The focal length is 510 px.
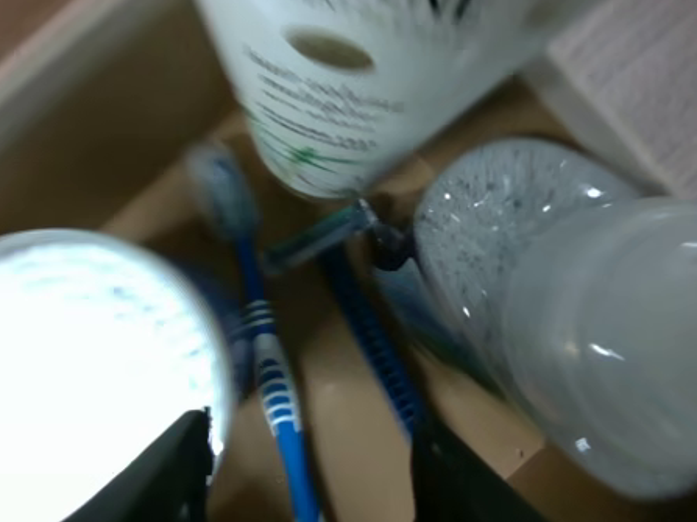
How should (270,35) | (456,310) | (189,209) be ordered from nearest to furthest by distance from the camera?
1. (270,35)
2. (456,310)
3. (189,209)

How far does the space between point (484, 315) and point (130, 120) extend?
117 millimetres

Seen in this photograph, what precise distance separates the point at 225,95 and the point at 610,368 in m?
0.157

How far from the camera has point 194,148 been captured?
0.197 m

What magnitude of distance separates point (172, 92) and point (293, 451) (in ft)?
0.428

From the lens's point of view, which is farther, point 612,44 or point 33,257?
point 612,44

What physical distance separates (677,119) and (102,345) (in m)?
0.229

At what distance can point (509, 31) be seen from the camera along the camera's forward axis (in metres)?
0.068

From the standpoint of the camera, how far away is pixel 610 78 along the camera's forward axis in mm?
212

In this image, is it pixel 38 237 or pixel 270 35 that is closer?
pixel 270 35

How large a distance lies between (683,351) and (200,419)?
0.074m

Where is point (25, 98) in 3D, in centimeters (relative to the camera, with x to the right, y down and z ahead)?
(-7.1, -3.6, 10.6)

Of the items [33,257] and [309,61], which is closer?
[309,61]

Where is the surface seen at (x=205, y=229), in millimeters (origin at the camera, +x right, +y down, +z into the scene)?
(-57, -12, 197)

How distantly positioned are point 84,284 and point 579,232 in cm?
10.4

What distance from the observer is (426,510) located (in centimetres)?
8.5

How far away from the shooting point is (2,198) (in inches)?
5.22

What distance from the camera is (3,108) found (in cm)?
10.3

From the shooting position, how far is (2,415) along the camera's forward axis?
0.114 m

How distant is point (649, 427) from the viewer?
3.04 inches

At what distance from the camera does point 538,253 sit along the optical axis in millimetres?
90

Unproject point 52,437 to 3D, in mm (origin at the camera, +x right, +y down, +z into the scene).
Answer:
(-70, 42, 115)

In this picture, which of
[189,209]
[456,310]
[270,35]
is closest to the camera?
[270,35]
